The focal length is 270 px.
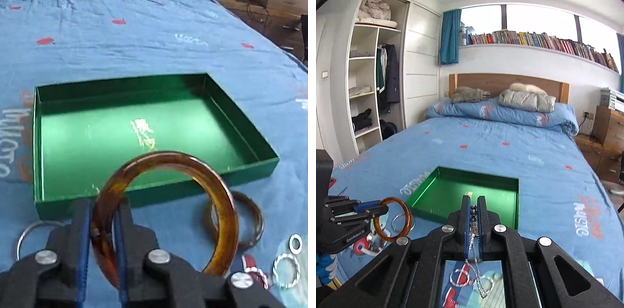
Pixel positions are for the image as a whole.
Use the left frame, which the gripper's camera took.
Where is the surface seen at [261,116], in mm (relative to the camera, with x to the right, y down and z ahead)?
(197, -63, 459)

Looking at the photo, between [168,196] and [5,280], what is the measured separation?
0.237 meters

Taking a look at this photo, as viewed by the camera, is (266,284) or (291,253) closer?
(266,284)

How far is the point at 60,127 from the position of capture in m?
0.368

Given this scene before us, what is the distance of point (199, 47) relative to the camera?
2.192ft

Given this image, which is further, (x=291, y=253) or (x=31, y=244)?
(x=291, y=253)

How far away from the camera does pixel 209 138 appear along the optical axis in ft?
1.286

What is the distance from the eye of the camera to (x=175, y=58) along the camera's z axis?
1.944 feet

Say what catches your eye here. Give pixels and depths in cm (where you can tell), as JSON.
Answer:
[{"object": "amber bangle", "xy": [168, 157]}, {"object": "small silver ring", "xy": [285, 270]}, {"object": "open green box", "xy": [84, 145], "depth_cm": 35.0}, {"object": "large silver ring", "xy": [36, 225]}]

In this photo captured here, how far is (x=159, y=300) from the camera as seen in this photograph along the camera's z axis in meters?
0.072

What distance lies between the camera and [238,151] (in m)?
0.381

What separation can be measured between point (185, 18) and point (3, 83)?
26.50 inches

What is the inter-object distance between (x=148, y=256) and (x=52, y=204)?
19.1 cm

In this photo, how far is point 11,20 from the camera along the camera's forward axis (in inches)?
28.11

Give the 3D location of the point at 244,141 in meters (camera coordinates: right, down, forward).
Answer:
(0.138, -0.017, 0.396)

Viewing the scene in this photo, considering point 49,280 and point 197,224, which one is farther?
point 197,224

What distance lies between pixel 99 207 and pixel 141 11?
89.8cm

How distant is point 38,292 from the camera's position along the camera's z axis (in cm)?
6.5
